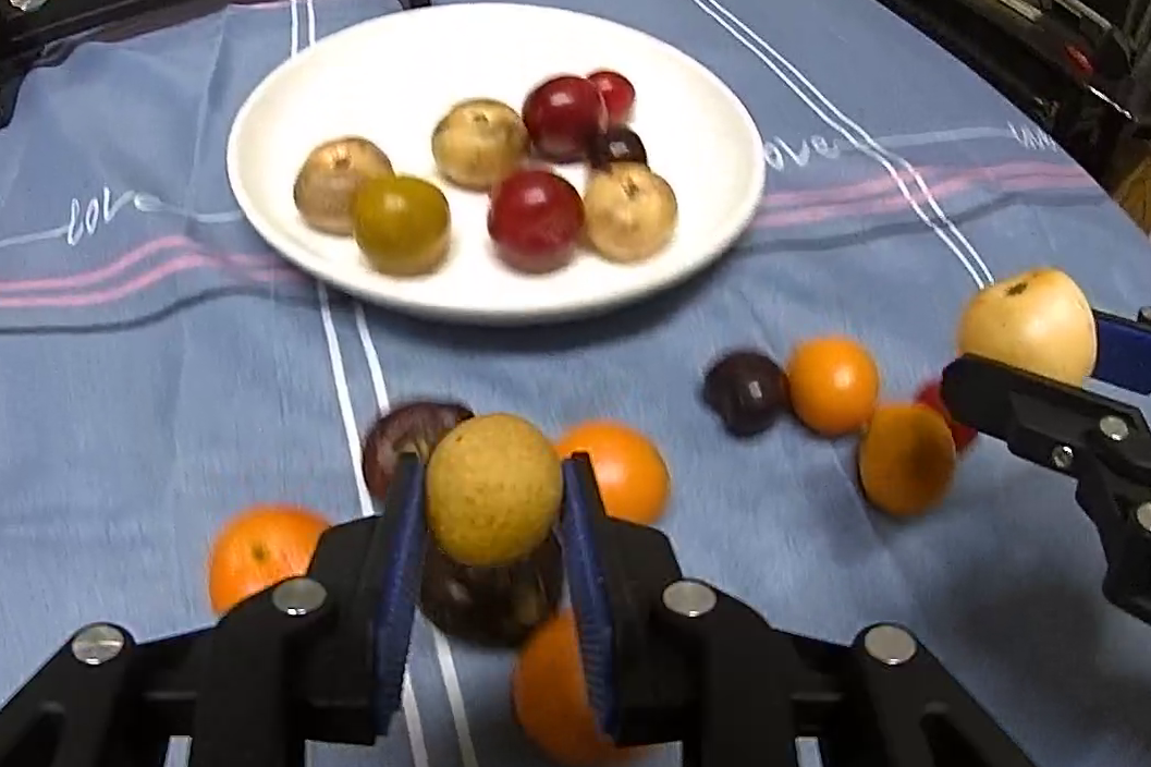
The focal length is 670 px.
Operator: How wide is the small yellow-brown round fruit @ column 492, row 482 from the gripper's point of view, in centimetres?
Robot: I'd put it at 2.3 centimetres.
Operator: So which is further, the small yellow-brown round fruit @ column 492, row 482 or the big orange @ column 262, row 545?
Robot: The big orange is more distant.
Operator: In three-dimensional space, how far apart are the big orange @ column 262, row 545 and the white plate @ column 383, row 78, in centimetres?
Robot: roughly 28.6 centimetres
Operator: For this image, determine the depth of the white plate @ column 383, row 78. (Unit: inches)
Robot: Roughly 14.7 inches.
